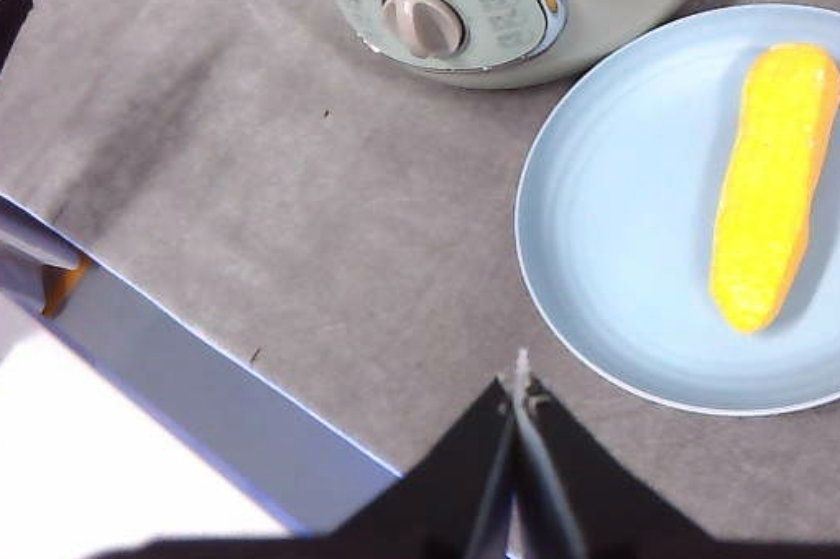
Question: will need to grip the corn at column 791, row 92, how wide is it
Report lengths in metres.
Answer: ~0.036m

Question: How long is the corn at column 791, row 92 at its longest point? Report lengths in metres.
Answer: ~0.130m

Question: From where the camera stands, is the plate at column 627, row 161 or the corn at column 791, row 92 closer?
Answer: the corn

